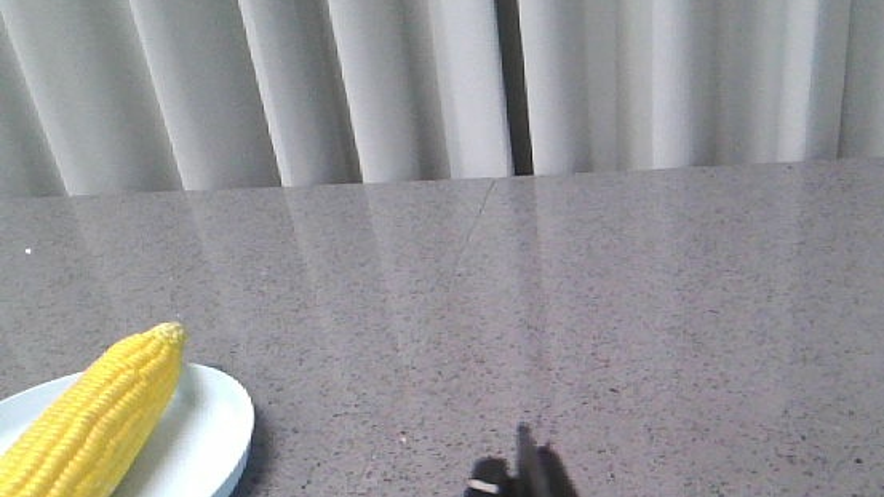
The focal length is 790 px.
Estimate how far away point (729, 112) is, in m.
0.740
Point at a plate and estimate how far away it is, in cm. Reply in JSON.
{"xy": [189, 465], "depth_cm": 41.1}
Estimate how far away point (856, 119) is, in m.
0.726
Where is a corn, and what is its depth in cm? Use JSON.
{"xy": [75, 453], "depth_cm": 36.7}
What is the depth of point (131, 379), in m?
0.414
